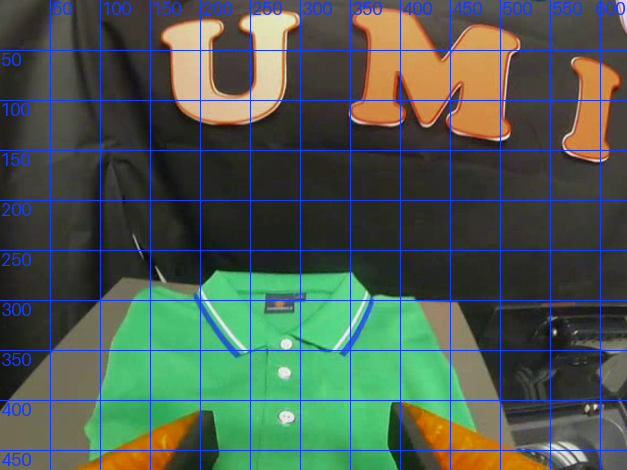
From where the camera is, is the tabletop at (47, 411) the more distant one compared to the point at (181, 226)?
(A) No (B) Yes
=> (A)
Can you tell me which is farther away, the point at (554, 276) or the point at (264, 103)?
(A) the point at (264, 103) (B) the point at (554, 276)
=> (B)
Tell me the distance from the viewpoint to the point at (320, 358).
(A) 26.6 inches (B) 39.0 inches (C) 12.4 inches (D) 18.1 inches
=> (C)
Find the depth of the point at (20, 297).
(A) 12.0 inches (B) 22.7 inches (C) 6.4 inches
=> (B)
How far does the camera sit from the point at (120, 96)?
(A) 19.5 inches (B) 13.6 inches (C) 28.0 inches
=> (C)
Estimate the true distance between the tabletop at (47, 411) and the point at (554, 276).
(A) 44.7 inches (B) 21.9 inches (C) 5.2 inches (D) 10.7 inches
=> (A)
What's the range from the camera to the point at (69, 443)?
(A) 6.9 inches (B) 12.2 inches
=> (A)
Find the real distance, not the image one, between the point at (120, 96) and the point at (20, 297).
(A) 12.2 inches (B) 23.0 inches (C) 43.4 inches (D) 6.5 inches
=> (B)
